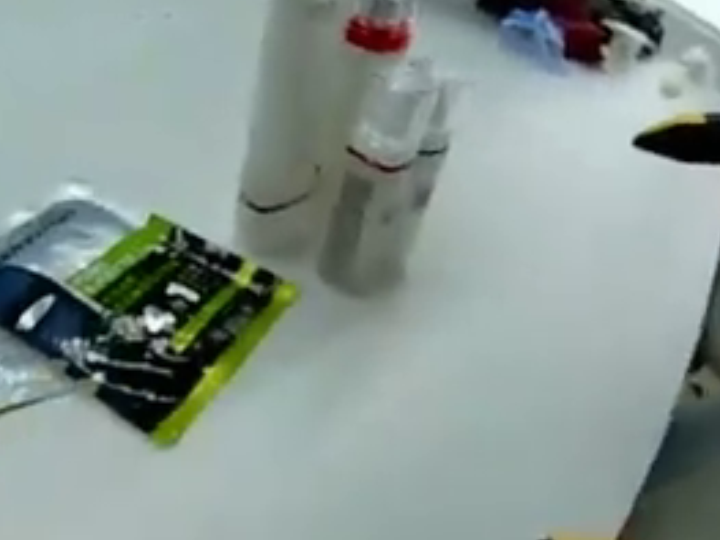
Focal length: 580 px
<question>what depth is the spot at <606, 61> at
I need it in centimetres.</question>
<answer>108 centimetres</answer>
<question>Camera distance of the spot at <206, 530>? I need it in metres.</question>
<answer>0.20 metres</answer>
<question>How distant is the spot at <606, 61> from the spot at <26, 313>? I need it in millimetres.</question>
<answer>1173 millimetres</answer>
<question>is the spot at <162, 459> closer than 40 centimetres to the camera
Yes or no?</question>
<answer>yes</answer>
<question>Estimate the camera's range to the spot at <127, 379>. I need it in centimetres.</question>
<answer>23 centimetres</answer>
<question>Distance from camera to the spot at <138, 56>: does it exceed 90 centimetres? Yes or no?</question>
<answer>no</answer>
